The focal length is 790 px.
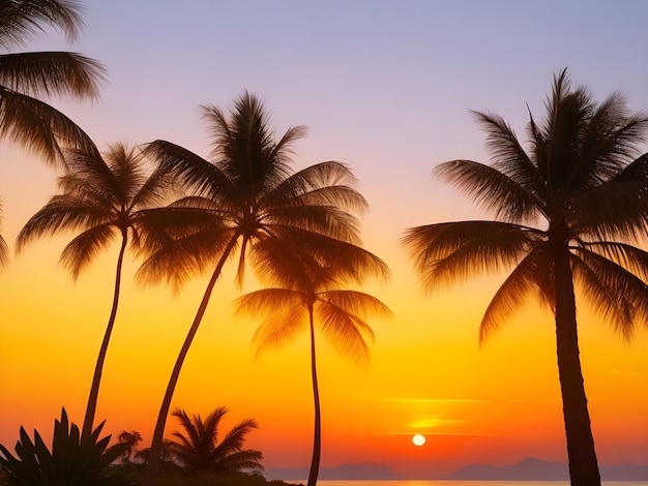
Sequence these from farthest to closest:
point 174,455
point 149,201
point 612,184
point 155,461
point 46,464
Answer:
point 174,455 > point 149,201 > point 155,461 > point 612,184 > point 46,464

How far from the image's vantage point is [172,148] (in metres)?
23.6

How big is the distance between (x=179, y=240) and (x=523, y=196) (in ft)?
33.5

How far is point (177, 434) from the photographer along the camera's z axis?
3375cm

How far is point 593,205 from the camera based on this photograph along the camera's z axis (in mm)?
17188

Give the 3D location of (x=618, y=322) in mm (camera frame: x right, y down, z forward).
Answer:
(7688, 2067, 20672)

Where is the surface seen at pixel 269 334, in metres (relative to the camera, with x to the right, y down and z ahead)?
(-2.48, 4.18, 36.16)

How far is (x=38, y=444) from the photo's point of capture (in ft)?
48.1

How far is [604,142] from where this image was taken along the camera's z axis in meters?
20.2

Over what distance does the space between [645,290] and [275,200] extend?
10.8 metres

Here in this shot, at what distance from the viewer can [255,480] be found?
105 ft

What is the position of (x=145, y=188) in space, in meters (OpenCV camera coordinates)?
(-6.30, -1.92, 27.94)

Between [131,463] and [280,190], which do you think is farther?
[131,463]

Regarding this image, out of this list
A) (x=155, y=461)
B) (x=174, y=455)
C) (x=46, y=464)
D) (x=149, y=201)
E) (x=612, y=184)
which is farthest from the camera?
(x=174, y=455)

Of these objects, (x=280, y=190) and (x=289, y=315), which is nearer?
(x=280, y=190)

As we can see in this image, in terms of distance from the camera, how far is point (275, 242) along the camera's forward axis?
80.8 ft

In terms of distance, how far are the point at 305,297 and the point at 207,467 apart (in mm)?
8301

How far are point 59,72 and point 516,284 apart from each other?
1280cm

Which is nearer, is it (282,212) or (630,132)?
(630,132)

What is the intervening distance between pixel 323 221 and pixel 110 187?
8.10 m

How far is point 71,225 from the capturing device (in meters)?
27.2

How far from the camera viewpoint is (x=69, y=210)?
88.7 feet

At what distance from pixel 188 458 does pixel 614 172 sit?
21.6 m
